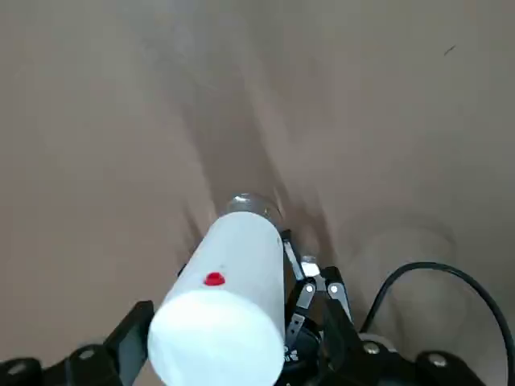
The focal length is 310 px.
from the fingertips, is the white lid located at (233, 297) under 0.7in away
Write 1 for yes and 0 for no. 0
